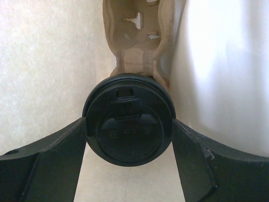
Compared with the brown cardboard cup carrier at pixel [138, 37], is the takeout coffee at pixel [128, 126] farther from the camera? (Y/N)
N
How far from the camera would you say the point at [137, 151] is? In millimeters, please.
151 mm
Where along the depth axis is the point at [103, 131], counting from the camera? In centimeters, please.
14.5 cm
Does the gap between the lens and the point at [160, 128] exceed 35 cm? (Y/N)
N
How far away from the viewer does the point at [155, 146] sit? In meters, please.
0.146 m
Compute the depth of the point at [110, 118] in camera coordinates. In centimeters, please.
14.2 cm
